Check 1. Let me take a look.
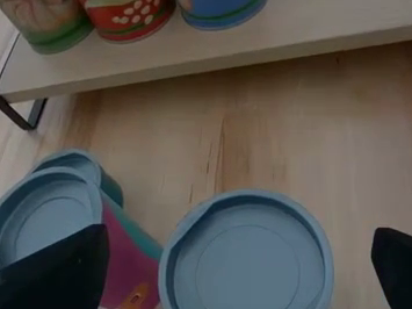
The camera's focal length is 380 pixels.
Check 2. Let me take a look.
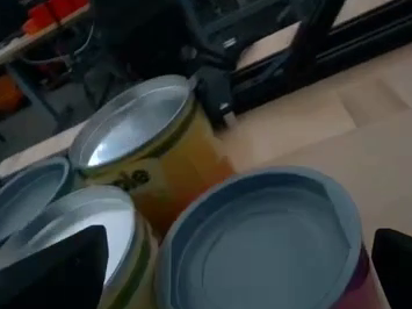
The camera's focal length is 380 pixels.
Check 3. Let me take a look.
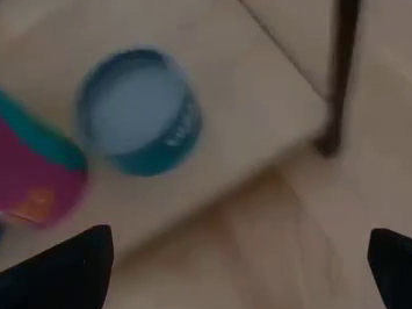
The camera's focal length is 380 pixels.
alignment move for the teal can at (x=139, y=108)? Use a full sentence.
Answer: In the wrist camera view, aligning the jaws with the teal can at (x=139, y=108) takes a move of 4.9cm left and 2.6cm up.
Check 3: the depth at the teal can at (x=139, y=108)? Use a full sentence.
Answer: Measured from the camera, the teal can at (x=139, y=108) is 19.0cm away.
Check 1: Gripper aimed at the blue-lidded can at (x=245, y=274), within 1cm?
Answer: No
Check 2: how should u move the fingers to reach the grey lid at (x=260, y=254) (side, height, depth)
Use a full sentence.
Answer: In the end effector's own frame, reaching the grey lid at (x=260, y=254) takes a move of 0.3cm right, 0.1cm down and 0.2cm back.
